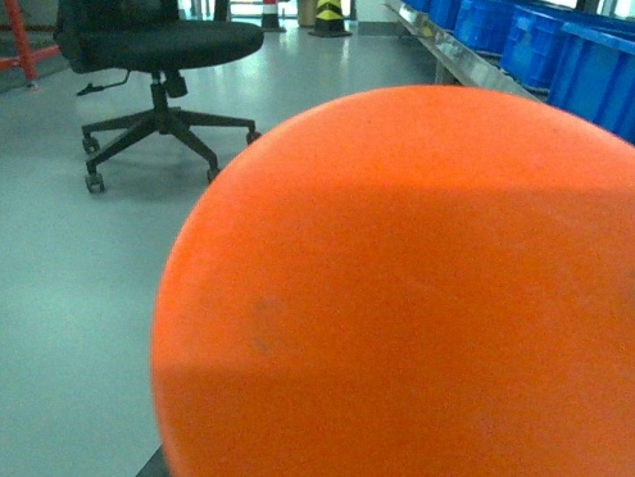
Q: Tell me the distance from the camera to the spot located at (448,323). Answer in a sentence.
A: Measured from the camera, the spot located at (448,323) is 61 millimeters away.
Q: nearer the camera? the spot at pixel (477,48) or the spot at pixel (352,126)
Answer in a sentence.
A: In the depth comparison of the spot at pixel (477,48) and the spot at pixel (352,126), the closer one is the spot at pixel (352,126).
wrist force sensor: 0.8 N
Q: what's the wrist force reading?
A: The wrist force sensor reads 0.8 N.
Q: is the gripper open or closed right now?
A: Can't tell from this view, since the gripper's fingers aren't clearly visible.
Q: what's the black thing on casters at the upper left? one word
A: Chair
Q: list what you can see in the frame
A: There's a large rounded orange object up close, with an office chair, blue plastic bins on a metal surface, a black and yellow striped cone and part of a red frame behind it.
